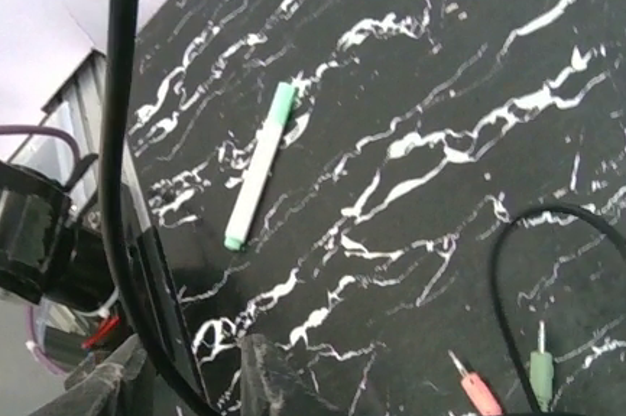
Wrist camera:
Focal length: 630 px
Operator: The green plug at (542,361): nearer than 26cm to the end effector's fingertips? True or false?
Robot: True.
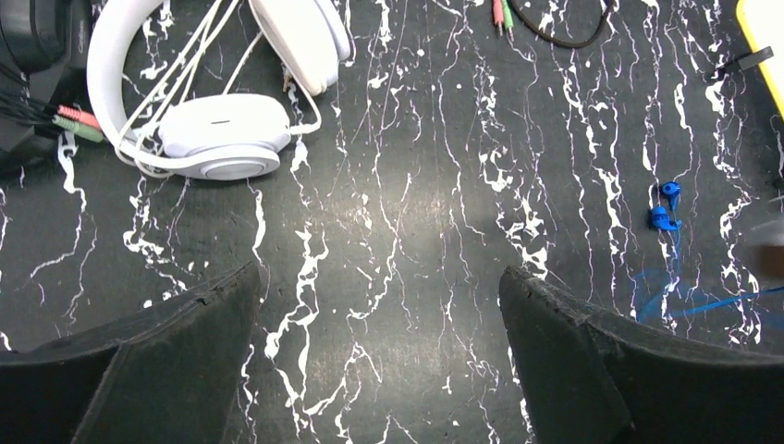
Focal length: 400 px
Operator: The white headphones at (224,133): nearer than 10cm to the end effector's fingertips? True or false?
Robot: False.
